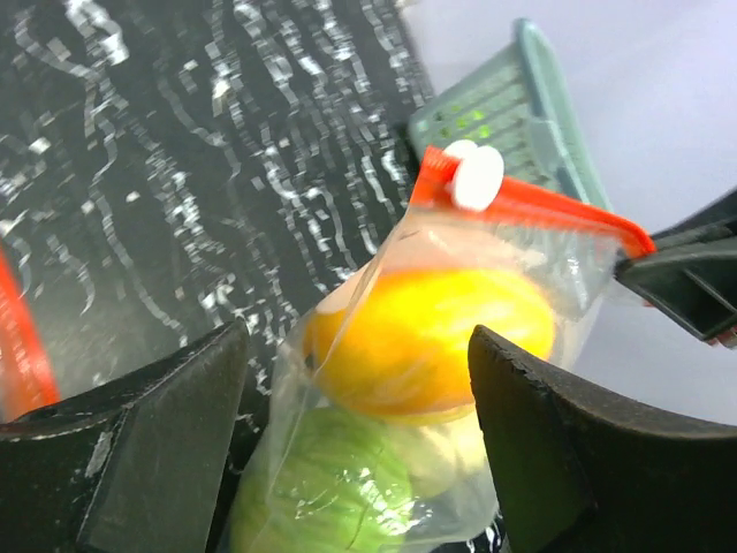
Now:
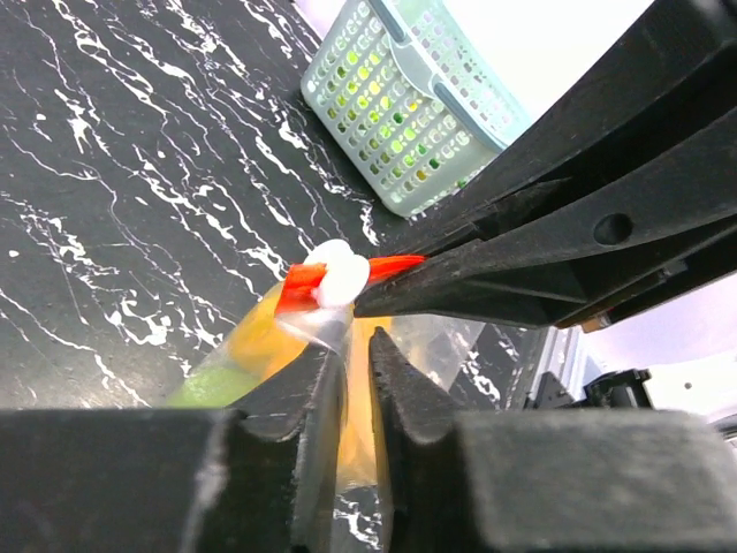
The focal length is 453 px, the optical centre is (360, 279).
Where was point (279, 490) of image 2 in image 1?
on the gripper
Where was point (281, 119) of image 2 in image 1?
[387, 147]
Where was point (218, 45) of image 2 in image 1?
[348, 57]
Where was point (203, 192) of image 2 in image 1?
[310, 195]
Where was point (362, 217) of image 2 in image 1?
hidden
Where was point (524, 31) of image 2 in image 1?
[624, 143]
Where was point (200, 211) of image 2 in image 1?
[305, 214]
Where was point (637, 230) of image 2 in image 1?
out of view
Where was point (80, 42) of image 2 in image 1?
[236, 8]
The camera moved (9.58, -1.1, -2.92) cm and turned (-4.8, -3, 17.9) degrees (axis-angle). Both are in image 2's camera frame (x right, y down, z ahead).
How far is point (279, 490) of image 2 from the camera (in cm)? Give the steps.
In image 1: it moves with the camera, so can't triangulate
Depth ≈ 5.2 cm
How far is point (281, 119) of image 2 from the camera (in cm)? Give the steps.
In image 1: (387, 147)
Lens distortion: small
With the camera's turn undone = (387, 147) rotated by (4.8, 3, -17.9) degrees = (362, 99)
Parallax in x = 362 - 281 = 81 px
Pixels from centre = 362 - 360 = 2 px
Depth = (focal length * move right - pixels from centre * move ahead) / parallax = (453 * 9.58 - 2 * (-2.92)) / 81 = (4339.74 - (-5.84)) / 81 = 4345.58 / 81 = 53.6 cm
